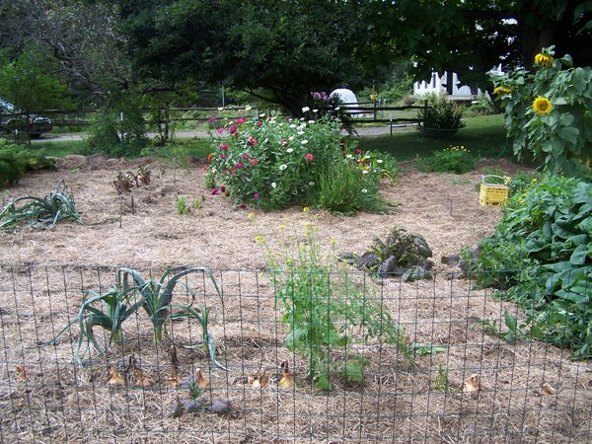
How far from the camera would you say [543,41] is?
13180 mm

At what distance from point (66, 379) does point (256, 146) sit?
4.89 metres

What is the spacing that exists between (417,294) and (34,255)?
340 cm

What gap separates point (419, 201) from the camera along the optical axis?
27.1 feet

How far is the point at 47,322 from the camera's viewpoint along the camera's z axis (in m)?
4.20

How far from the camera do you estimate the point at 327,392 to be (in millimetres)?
3266

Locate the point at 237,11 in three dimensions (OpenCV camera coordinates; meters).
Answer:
(-1.10, -3.96, 12.60)

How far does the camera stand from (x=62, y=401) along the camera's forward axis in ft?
10.5

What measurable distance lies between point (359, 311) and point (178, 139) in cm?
1465

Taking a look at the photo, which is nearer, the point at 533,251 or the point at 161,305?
the point at 161,305

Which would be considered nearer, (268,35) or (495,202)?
(495,202)

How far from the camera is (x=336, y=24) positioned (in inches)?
490

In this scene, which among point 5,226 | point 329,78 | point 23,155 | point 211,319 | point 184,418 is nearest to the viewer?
point 184,418

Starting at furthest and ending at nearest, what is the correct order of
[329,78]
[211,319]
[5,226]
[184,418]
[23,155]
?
[329,78]
[23,155]
[5,226]
[211,319]
[184,418]

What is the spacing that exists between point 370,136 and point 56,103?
8001mm

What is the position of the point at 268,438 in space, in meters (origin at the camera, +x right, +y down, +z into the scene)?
(-0.12, 0.95, 2.93)

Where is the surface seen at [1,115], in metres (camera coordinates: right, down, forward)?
(-6.69, -2.41, 15.22)

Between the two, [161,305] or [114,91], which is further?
[114,91]

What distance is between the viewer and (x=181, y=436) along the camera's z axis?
2949mm

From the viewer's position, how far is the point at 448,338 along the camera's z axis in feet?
12.8

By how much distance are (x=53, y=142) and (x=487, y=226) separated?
14.0 meters

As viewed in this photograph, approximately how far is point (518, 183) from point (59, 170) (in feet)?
24.3

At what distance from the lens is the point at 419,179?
9859 millimetres
